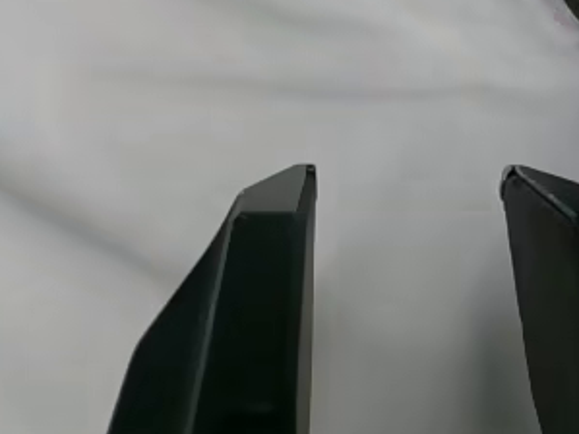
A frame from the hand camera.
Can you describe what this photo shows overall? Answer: Two dark gripper fingers reach up from the bottom and right of the view, with a gap between them. Behind them is a pale, whitish surface with soft creases, which looks like cloth. A small dark shape is just visible in the top right corner.
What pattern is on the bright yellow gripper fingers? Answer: The fingers aren't yellow; they're black and plain.
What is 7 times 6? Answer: 42
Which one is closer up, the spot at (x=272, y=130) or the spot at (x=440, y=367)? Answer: the spot at (x=440, y=367)
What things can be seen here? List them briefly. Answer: Two gripper fingers, a pale creased surface, a small dark shape in a corner
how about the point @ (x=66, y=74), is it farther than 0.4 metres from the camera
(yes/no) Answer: no
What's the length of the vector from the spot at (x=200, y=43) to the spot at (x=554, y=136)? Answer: 0.089 metres
